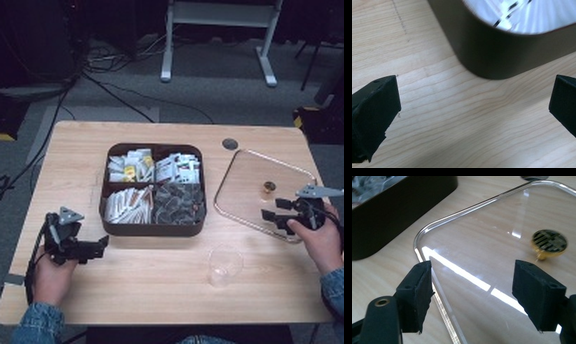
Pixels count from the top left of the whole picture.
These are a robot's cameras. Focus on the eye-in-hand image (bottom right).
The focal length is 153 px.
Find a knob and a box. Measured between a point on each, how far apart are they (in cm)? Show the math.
Knob: pixel (550, 242), depth ~ 14.8 cm
Box: pixel (382, 214), depth ~ 19.5 cm
Gap across the image ~ 19.3 cm
Depth gap = 19.5 - 14.8 = 4.7 cm
Straight-line distance = sqrt(gap across the image**2 + depth gap**2) = sqrt(19.3**2 + 4.7**2) = 19.9 cm
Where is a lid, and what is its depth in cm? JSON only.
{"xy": [507, 246], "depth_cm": 18.9}
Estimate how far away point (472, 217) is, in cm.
23.1
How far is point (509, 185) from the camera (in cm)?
27.0
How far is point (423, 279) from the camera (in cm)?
7.4
